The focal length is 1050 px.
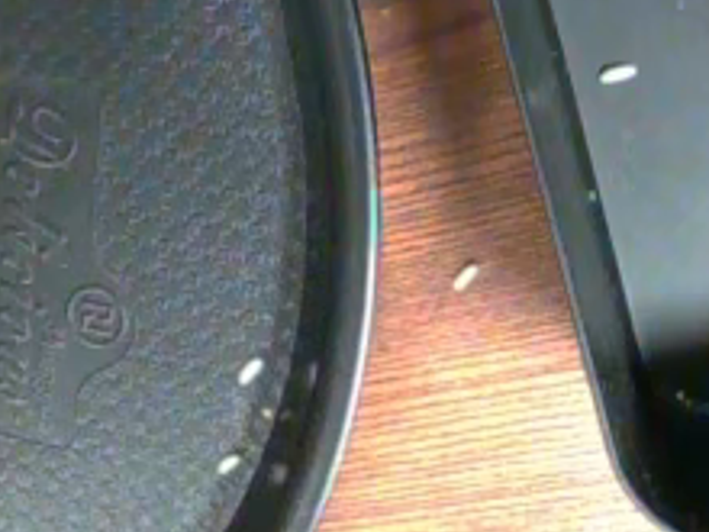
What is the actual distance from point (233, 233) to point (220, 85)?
1.23 inches

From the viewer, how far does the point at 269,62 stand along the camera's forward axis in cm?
20.8

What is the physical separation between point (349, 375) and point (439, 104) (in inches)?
2.22

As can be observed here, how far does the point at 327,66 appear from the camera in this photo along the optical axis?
196mm

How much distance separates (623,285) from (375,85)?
62 mm

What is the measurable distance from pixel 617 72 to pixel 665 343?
54 mm

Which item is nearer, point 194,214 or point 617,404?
point 617,404

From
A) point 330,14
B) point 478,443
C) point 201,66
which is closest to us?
point 330,14

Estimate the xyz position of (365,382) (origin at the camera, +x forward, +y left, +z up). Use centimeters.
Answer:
(22.9, -0.2, -2.5)

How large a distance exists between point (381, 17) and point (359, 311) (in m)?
0.057

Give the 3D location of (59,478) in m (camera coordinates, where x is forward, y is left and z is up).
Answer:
(0.243, 0.070, -0.051)

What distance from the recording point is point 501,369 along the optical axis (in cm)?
22.4

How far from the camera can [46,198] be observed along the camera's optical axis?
22.3 centimetres

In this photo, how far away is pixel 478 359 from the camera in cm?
22.4

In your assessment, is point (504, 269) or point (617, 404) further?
point (504, 269)

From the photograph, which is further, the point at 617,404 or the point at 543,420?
the point at 543,420

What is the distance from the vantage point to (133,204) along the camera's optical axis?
22.1cm

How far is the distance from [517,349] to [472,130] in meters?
0.047

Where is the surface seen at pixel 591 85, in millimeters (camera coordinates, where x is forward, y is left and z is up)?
(203, -43, 34)

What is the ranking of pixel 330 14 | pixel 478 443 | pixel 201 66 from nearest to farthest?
pixel 330 14 → pixel 201 66 → pixel 478 443

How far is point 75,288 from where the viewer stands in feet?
0.748

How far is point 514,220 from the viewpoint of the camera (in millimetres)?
215

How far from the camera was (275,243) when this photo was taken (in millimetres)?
219
